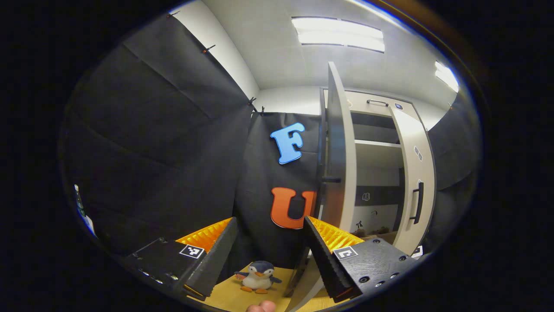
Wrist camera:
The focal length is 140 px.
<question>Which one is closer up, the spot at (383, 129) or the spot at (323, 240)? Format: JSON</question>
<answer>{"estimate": "spot at (323, 240)"}</answer>
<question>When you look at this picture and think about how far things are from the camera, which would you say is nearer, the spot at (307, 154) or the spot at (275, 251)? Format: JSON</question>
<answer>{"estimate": "spot at (275, 251)"}</answer>
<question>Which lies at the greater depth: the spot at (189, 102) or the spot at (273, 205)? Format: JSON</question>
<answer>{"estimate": "spot at (273, 205)"}</answer>
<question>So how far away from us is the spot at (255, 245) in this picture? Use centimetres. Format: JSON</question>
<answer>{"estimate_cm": 69}</answer>
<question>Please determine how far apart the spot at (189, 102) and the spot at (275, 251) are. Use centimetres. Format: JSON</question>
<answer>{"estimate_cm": 100}</answer>
